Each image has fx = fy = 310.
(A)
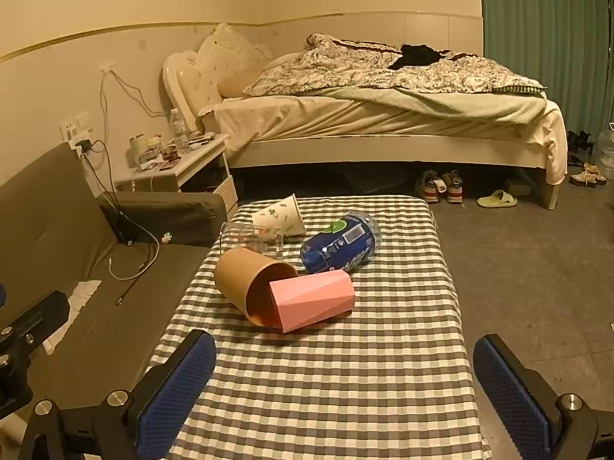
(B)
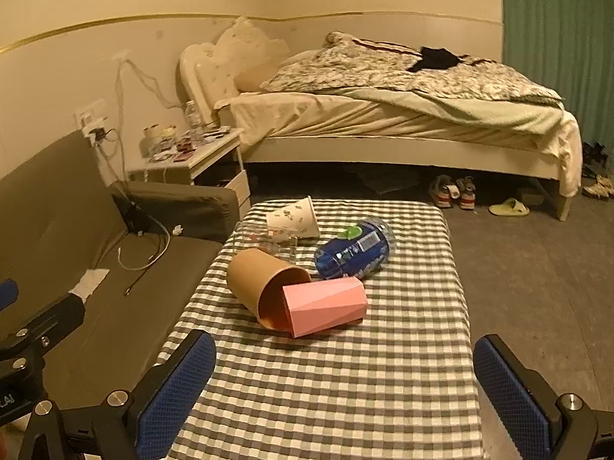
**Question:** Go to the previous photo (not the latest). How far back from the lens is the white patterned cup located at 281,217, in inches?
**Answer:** 19.5

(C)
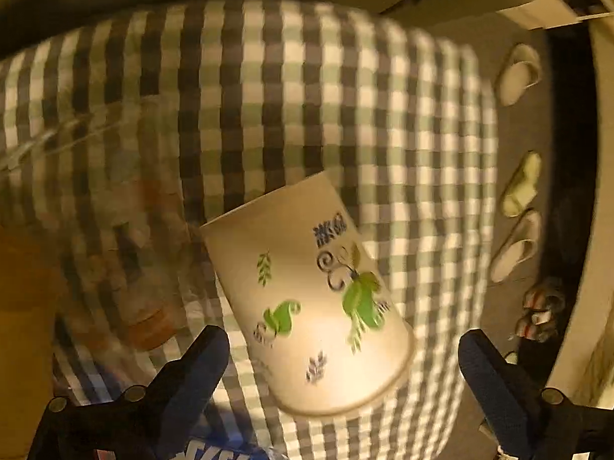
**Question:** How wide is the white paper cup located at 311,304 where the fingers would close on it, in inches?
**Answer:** 1.8

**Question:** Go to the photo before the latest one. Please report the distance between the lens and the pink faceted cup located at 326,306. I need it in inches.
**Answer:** 13.7

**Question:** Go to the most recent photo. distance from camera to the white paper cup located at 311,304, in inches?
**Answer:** 3.3

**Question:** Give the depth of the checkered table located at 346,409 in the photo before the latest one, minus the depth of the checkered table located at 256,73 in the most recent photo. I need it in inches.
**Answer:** 7.1

